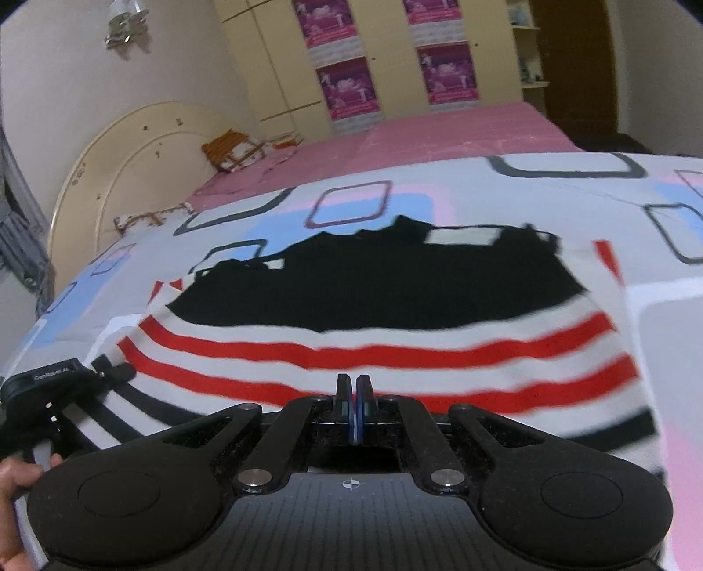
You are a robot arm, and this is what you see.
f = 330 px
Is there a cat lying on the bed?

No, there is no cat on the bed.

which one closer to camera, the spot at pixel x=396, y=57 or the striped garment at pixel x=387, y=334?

The striped garment is closer.

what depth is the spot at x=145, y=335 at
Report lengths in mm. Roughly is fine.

About 298 millimetres.

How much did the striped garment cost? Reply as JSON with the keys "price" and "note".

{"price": null, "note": "The photo can't show what the garment cost."}

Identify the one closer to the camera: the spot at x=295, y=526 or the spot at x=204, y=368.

I'd say the spot at x=295, y=526.

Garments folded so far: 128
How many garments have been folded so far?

128 garments.

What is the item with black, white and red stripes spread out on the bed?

A striped garment.

